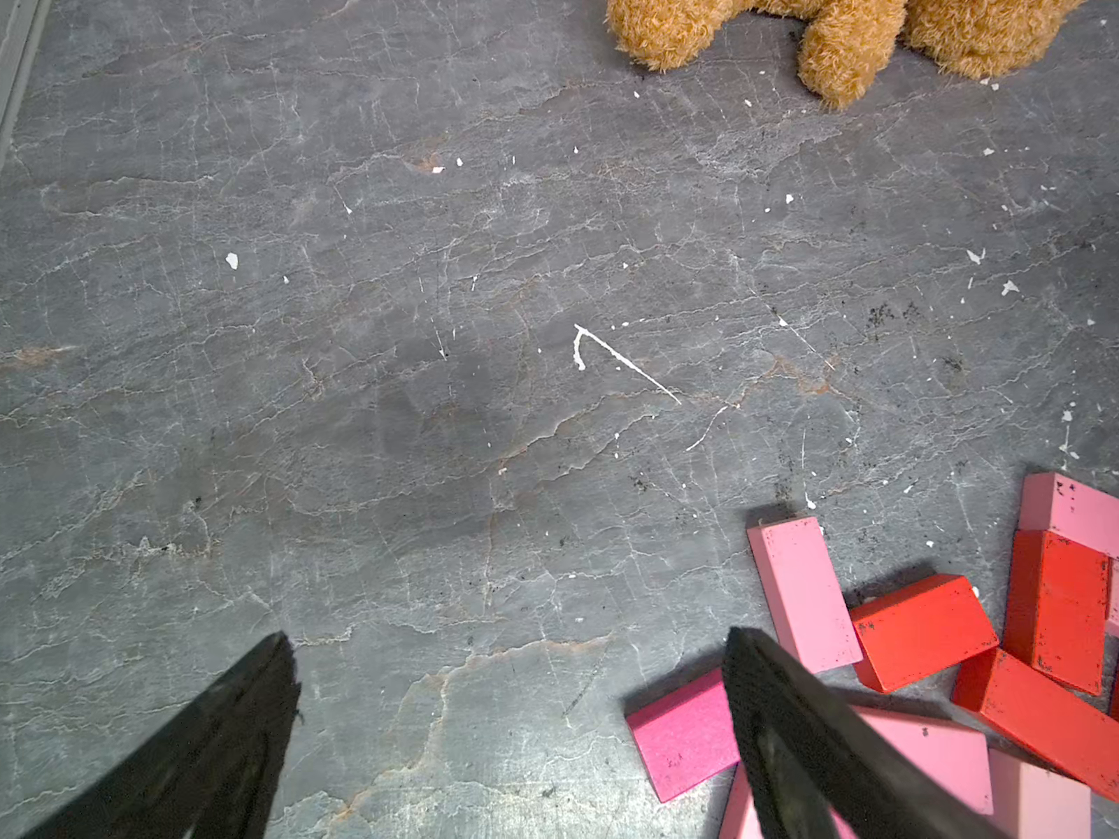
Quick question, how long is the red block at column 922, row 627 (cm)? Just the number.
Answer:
5.9
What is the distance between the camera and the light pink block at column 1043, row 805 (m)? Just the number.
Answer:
0.191
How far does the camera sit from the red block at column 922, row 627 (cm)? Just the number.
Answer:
20.8
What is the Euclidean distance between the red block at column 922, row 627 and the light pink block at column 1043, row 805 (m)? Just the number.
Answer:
0.071
